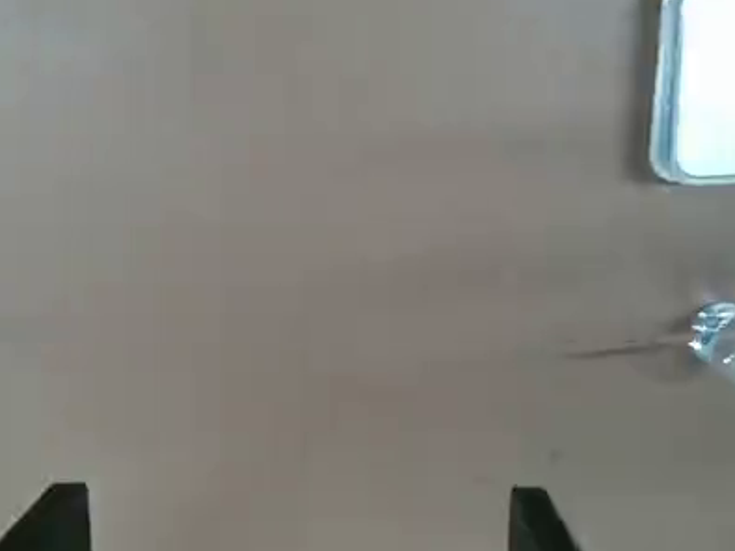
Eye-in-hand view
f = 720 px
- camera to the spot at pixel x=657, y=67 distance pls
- 53 cm
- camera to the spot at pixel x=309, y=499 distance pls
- 60 cm
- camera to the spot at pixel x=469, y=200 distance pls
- 55 cm
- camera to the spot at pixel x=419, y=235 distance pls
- 55 cm
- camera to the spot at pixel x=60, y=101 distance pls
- 50 cm
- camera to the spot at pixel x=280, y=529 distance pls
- 61 cm
